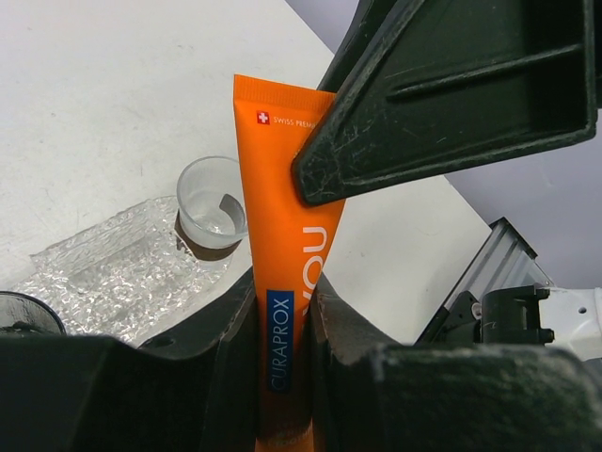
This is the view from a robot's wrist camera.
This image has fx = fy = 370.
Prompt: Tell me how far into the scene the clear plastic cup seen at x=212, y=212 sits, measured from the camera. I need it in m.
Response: 0.407 m

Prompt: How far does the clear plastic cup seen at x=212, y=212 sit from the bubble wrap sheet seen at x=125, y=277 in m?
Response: 0.110 m

